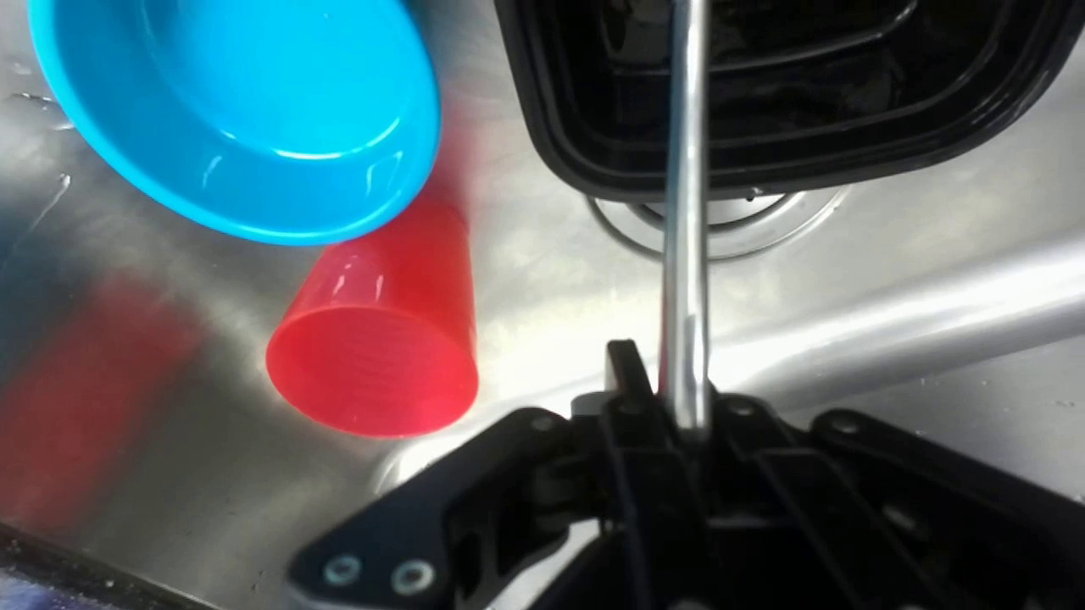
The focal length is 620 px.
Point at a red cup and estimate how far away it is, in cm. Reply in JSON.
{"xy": [370, 348], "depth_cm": 23.2}
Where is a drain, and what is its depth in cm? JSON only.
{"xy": [751, 223], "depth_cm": 28.1}
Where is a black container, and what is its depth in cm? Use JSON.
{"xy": [865, 87], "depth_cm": 20.4}
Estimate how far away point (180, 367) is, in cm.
29.7
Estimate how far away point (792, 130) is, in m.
0.204
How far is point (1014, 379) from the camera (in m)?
0.269
